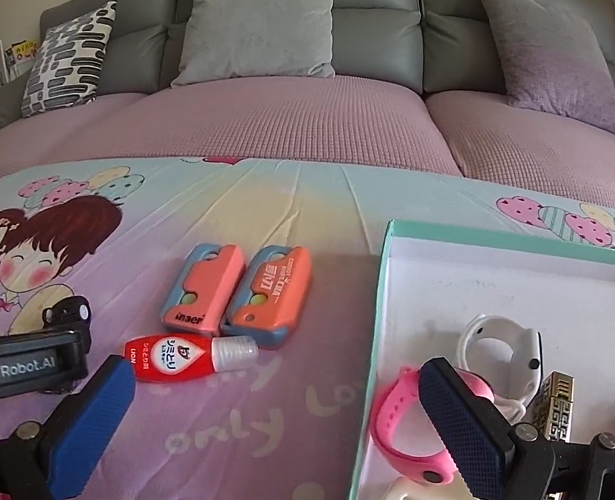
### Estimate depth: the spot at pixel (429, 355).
176 millimetres from the camera.

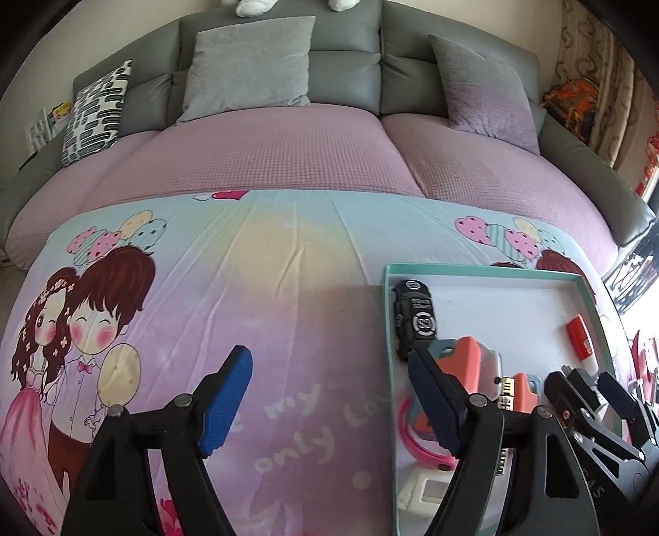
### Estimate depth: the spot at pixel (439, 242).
267 millimetres from the camera.

